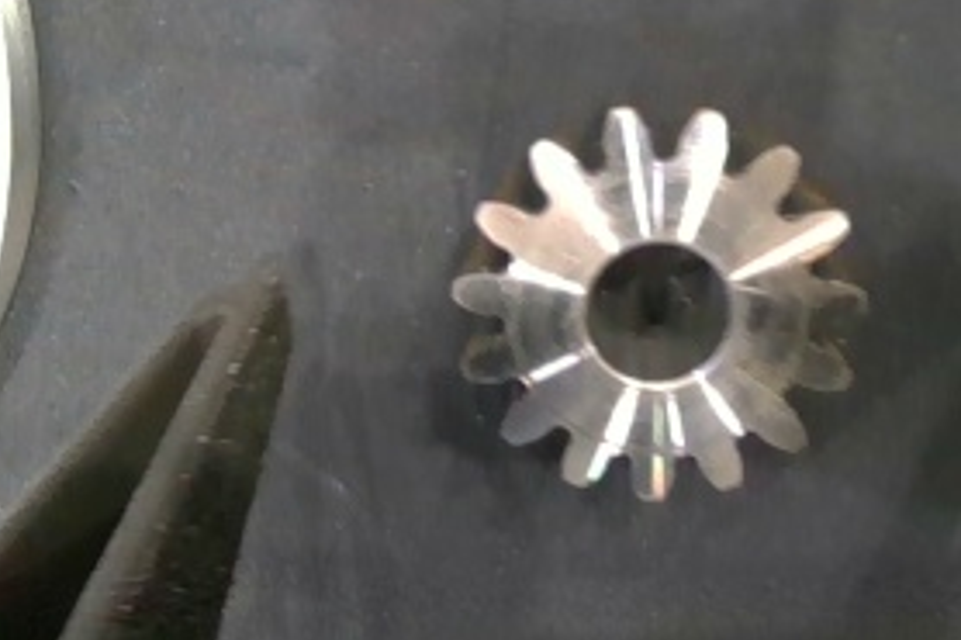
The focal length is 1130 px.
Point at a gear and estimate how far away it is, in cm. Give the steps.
Location: (661, 299)
Opposite edges: (628, 453), (692, 120)
Span in the image = √((692 - 628)² + (453 - 120)²) = 339 px
Real span ≈ 3.6 cm
Depth = focal length × real span / span in the image = 1130 × 3.6 / 339 = 12.0 cm
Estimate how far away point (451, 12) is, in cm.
13.0
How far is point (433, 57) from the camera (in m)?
0.131
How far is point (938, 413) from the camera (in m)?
0.144
